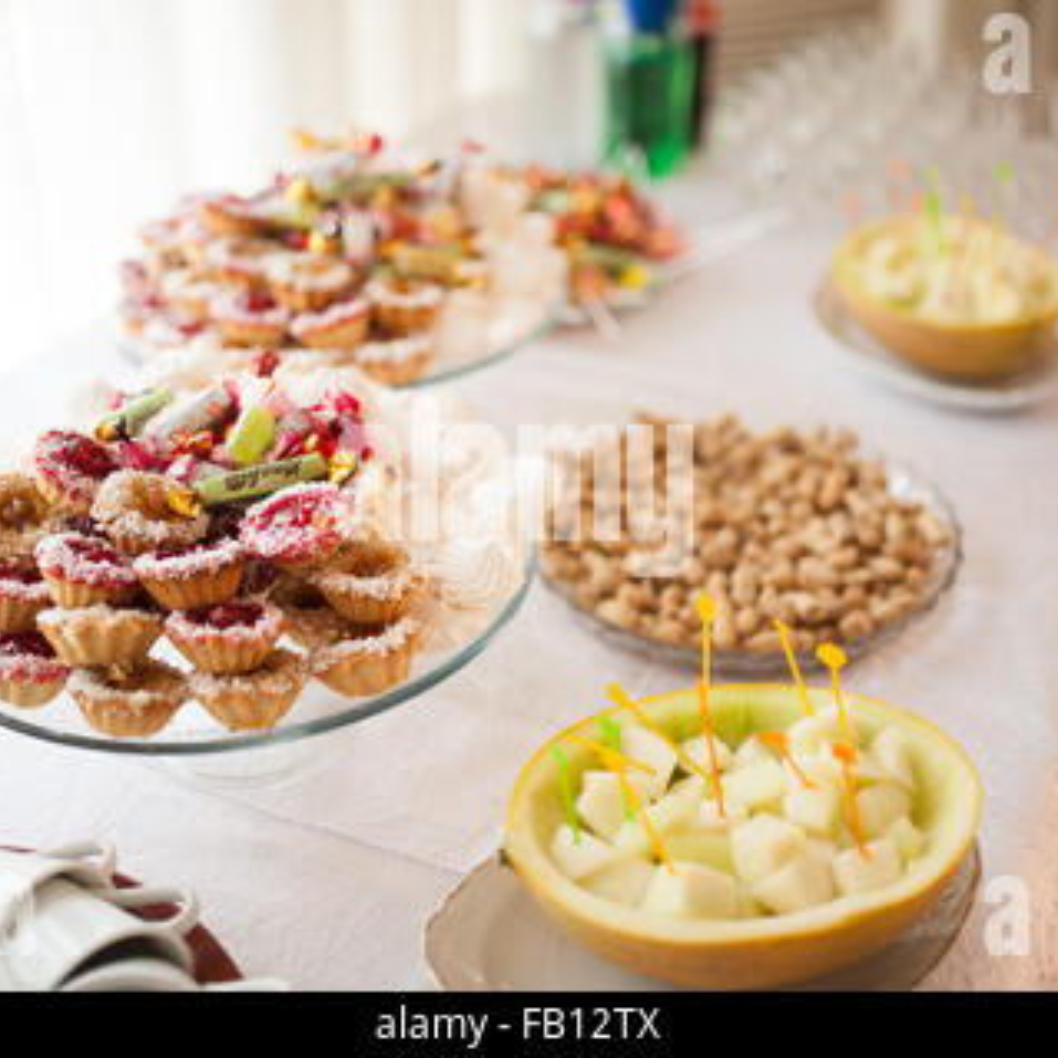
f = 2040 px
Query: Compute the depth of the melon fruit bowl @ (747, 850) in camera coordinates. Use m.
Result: 0.843
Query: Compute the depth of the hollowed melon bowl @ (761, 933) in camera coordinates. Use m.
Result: 0.802
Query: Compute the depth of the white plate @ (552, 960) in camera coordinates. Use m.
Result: 0.858
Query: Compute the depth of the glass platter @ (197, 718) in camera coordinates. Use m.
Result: 0.916
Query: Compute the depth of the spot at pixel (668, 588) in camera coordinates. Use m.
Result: 1.103
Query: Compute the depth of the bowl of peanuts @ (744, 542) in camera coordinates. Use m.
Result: 1.163
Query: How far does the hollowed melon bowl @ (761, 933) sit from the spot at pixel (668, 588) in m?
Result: 0.327
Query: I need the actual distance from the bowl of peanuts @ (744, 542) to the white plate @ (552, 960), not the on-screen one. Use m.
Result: 0.369
